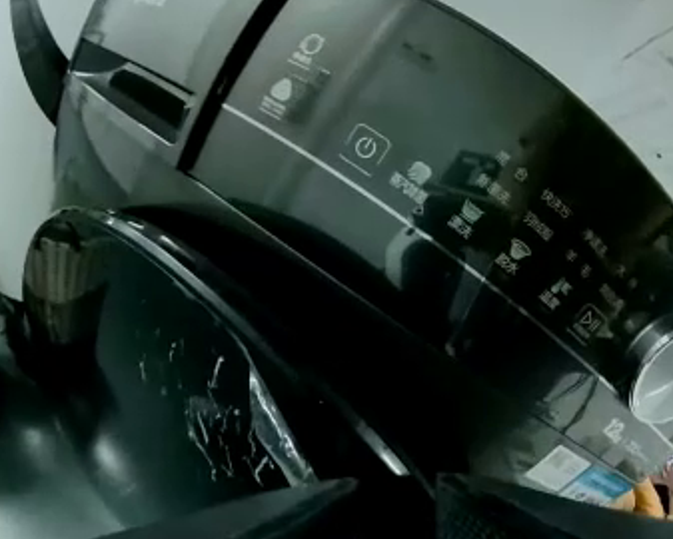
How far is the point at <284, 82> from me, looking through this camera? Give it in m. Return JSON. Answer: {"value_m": 0.141}
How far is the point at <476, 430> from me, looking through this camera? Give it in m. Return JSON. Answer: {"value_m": 0.146}
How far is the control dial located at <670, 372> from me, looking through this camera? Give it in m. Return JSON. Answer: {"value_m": 0.091}
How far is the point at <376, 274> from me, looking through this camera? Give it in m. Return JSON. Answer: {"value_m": 0.146}
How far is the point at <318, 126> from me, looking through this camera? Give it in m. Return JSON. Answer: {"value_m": 0.140}
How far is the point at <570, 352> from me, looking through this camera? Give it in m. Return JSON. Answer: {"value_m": 0.121}
